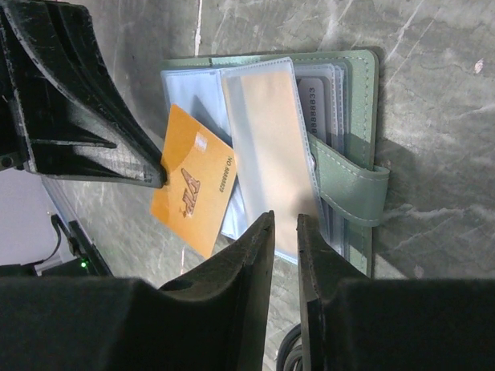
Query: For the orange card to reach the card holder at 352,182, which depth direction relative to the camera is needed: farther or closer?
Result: closer
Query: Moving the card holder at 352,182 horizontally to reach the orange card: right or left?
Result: left
